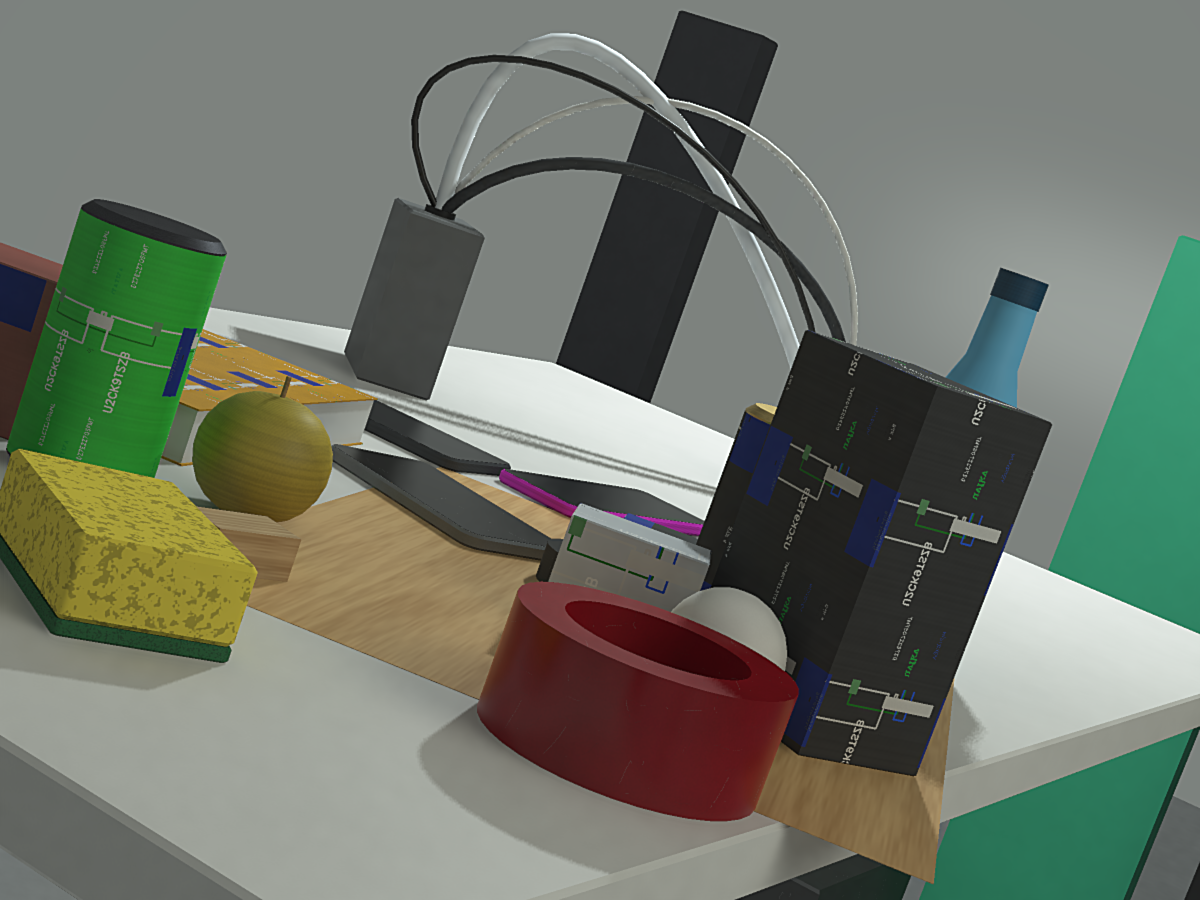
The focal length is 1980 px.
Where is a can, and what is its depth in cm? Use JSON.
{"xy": [118, 339], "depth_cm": 85.5}
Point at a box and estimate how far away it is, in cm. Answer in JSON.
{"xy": [877, 542], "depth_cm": 84.4}
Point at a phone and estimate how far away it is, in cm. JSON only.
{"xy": [430, 442], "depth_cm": 126.3}
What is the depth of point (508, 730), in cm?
72.8
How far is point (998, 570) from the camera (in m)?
1.676
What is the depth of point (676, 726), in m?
0.707
